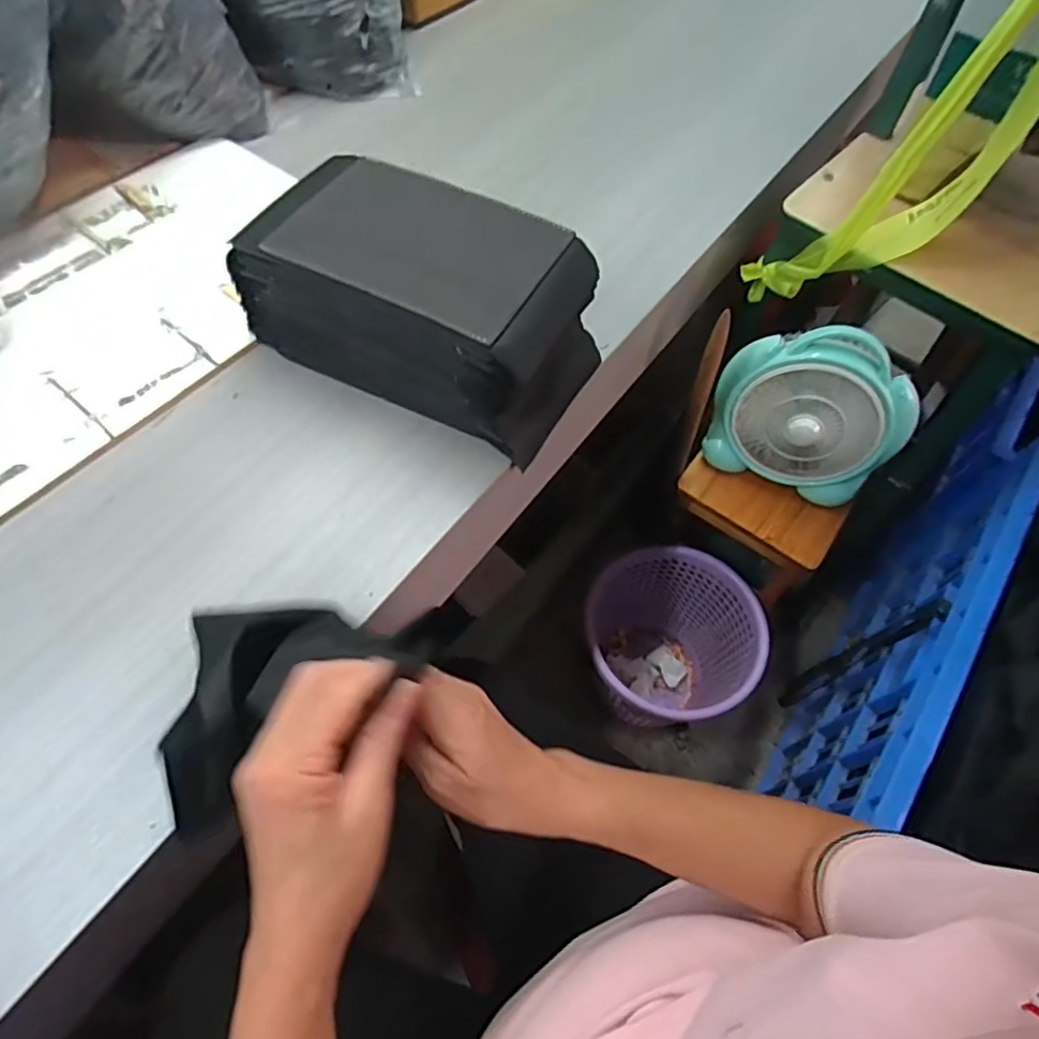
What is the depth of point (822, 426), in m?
0.821
